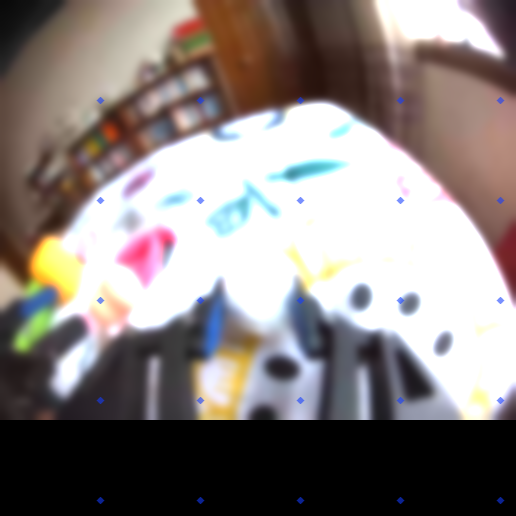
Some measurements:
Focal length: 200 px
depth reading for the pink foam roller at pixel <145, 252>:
0.165 m.
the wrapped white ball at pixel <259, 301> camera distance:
0.089 m.
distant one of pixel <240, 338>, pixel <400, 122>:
Pixel <400, 122>.
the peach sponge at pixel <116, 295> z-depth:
0.109 m.
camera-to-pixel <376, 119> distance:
0.974 m.
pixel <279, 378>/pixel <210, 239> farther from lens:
Pixel <210, 239>.
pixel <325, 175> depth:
0.188 m.
